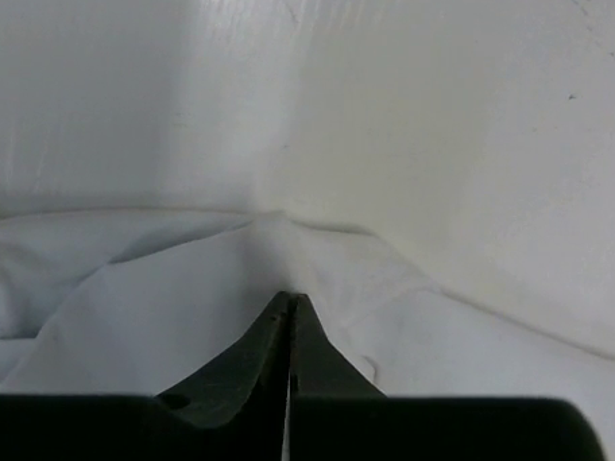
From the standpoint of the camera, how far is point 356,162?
189 mm

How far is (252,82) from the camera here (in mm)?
168

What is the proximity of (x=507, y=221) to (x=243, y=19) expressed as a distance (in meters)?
0.13

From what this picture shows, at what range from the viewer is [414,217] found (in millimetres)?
205

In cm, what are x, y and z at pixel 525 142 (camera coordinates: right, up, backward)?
(8.4, 3.4, -20.4)

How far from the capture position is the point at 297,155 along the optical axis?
182 millimetres

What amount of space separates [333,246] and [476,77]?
7.8 centimetres

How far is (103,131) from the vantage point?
0.16m

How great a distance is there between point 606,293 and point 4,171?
25.8 cm

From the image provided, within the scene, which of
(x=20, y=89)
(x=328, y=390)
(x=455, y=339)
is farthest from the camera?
(x=455, y=339)

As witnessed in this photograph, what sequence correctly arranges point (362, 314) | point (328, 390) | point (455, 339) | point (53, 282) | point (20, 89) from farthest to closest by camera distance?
point (455, 339)
point (362, 314)
point (53, 282)
point (20, 89)
point (328, 390)

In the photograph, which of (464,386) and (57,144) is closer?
(57,144)

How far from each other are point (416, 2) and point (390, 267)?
0.09m

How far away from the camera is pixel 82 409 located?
0.03 meters

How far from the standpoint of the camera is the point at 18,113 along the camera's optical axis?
6.07 inches

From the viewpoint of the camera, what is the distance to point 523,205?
0.710 feet

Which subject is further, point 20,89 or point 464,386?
point 464,386

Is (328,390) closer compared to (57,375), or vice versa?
(328,390)

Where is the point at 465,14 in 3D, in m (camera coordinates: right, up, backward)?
(0.053, 0.072, -0.176)

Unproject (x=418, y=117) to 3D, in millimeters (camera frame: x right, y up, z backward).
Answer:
(39, 40, -188)

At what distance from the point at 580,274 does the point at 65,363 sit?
0.717 feet

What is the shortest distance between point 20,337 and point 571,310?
23.5cm

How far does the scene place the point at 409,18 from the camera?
0.17 meters
